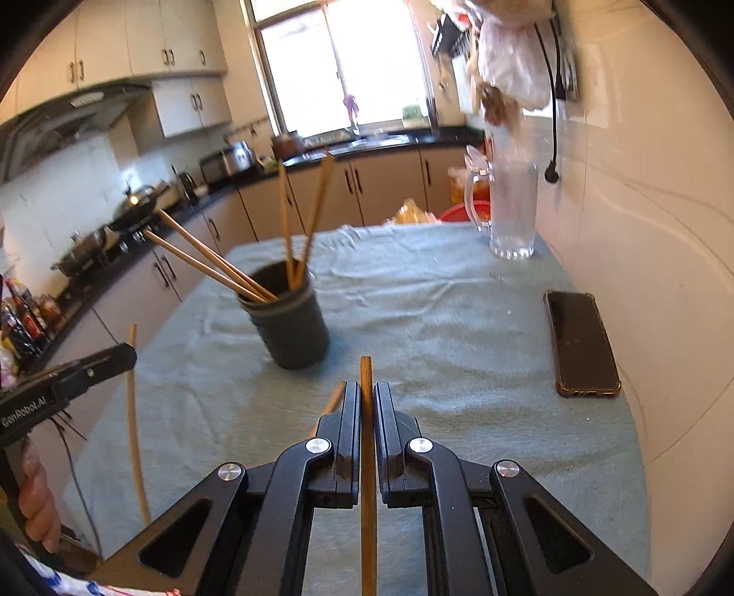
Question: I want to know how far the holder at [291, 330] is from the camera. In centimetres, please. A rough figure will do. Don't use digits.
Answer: Twenty-eight centimetres

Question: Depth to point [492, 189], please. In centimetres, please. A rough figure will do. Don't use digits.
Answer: Thirty-seven centimetres

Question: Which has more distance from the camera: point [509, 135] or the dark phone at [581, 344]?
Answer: Point [509, 135]

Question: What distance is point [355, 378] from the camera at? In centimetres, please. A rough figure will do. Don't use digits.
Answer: Twenty-nine centimetres

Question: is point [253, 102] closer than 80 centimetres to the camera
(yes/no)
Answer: No

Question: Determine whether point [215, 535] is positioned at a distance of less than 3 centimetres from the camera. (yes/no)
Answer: No

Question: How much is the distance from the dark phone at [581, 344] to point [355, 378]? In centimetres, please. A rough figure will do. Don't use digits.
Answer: Twenty-six centimetres

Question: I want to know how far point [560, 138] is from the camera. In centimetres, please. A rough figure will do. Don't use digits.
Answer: Forty-one centimetres

